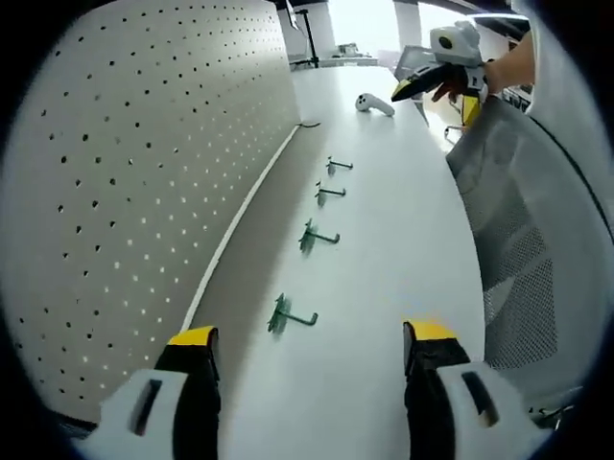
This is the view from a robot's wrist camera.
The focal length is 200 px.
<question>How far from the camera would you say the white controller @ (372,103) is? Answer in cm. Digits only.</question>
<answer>48.2</answer>
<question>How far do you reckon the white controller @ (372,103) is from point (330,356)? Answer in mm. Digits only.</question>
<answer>609</answer>
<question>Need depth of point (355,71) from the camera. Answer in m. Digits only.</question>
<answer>1.097</answer>
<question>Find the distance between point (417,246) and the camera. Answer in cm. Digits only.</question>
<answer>22.9</answer>
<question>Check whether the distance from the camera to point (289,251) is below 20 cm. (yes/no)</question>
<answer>No</answer>
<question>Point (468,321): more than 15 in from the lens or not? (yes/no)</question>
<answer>No</answer>
